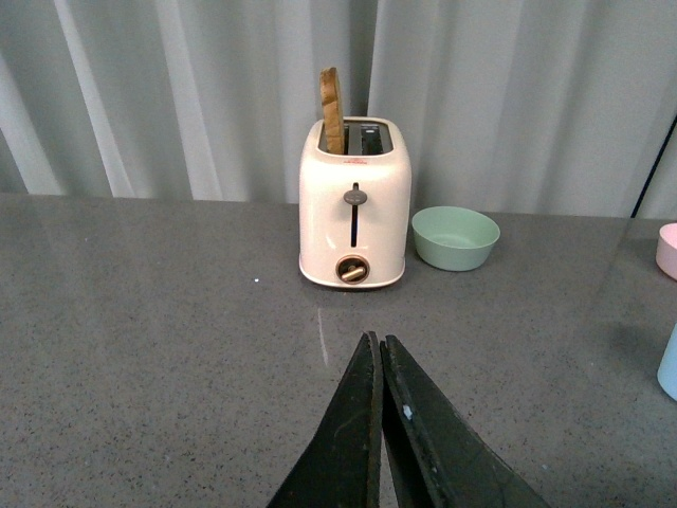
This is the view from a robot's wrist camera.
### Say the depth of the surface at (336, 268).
about 49.1 centimetres

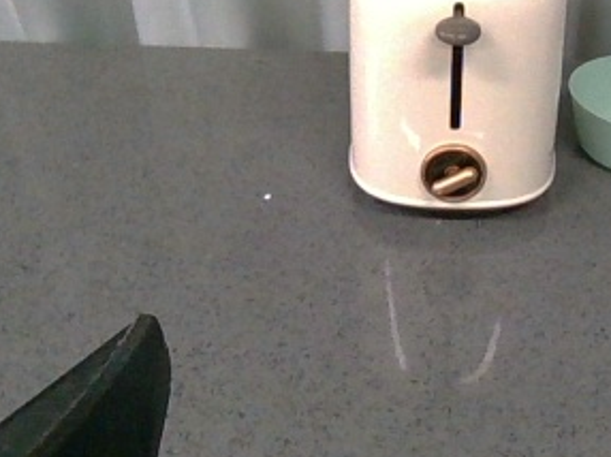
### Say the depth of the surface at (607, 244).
about 50.9 centimetres

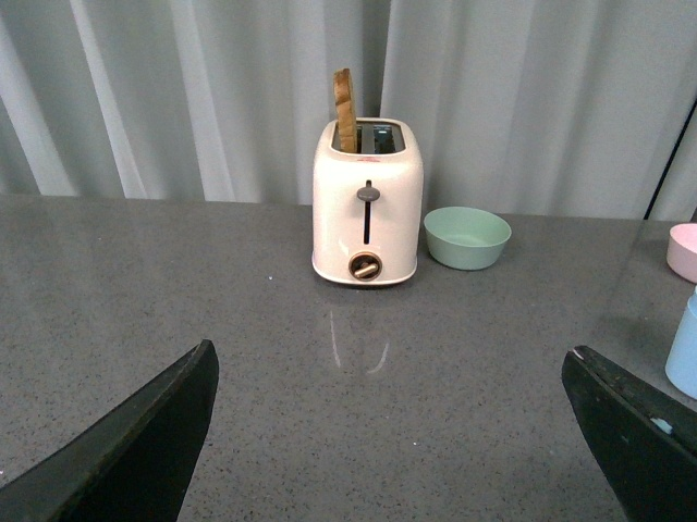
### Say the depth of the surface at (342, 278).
about 53.1 centimetres

